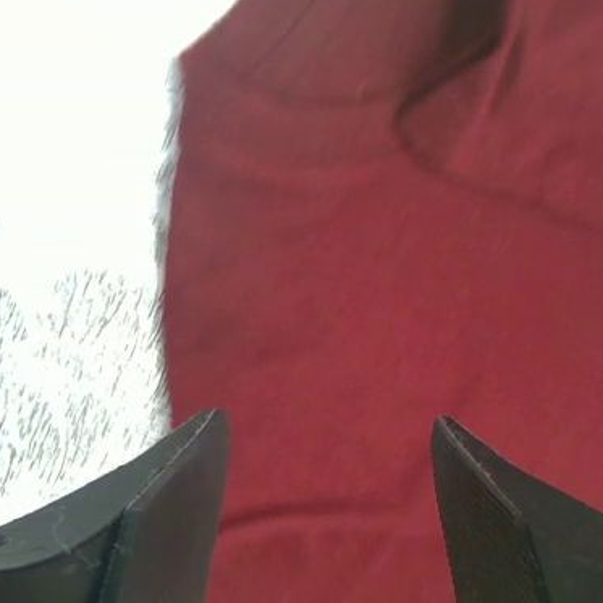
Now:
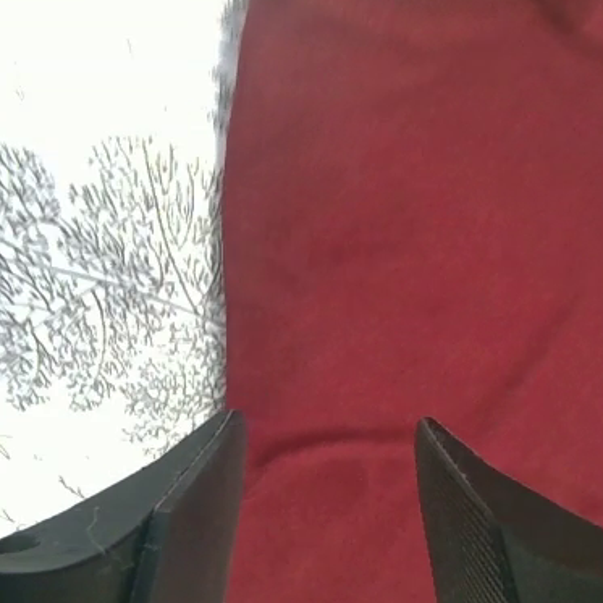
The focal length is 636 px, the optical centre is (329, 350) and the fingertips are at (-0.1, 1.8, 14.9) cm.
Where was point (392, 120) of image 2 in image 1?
[298, 247]
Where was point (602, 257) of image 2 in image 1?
[495, 343]
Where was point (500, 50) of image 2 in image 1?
[382, 188]
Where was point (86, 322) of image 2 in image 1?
[51, 425]
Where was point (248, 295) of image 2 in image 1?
[189, 392]
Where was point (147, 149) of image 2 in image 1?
[101, 281]
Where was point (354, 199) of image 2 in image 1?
[273, 311]
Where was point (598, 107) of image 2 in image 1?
[471, 224]
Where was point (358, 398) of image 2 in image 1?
[292, 477]
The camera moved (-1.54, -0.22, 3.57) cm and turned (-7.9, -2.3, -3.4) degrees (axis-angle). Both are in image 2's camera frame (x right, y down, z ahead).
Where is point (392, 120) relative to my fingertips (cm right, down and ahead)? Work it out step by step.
Same point in image 1: (298, 247)
Lens distortion: small
With the camera's turn undone = (298, 247) rotated by (7.9, 2.3, 3.4) degrees = (332, 154)
Disparity in x = 332 - 392 = -60 px
Pixels from centre = 332 - 329 = 3 px
Depth = (focal length · move right - pixels from centre · move ahead) / disparity = (636 · (-1.54) - 3 · 3.57) / (-60) = (-979.44 - 10.71) / (-60) = -990.15 / (-60) = 16.5 cm
Right of the camera = (x - centre x) · depth / focal length = (392 - 329) · 16.5 / 636 = 1.6 cm
Down from the camera = (y - centre y) · depth / focal length = (120 - 350) · 16.5 / 636 = -6.0 cm
Offset = (right, down, depth) - fingertips = (1.6, -6.0, 16.5) - (-0.1, 1.8, 14.9) = (1.7, -7.8, 1.6) cm
Would closing now pinch that exact spot? no
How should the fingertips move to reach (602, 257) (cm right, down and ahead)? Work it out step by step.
Same point in image 1: (495, 343)
Lens distortion: small
With the camera's turn undone = (495, 343) rotated by (7.9, 2.3, 3.4) degrees = (527, 265)
Disparity in x = 527 - 602 = -75 px
Pixels from centre = 527 - 329 = 198 px
Depth = (focal length · move right - pixels from centre · move ahead) / disparity = (636 · (-1.54) - 198 · 3.57) / (-75) = (-979.44 - 706.86) / (-75) = -1686.3 / (-75) = 22.5 cm
Right of the camera = (x - centre x) · depth / focal length = (602 - 329) · 22.5 / 636 = 9.7 cm
Down from the camera = (y - centre y) · depth / focal length = (257 - 350) · 22.5 / 636 = -3.3 cm
Offset = (right, down, depth) - fingertips = (9.7, -3.3, 22.5) - (-0.1, 1.8, 14.9) = (9.8, -5.1, 7.6) cm
Would closing now pinch that exact spot? no
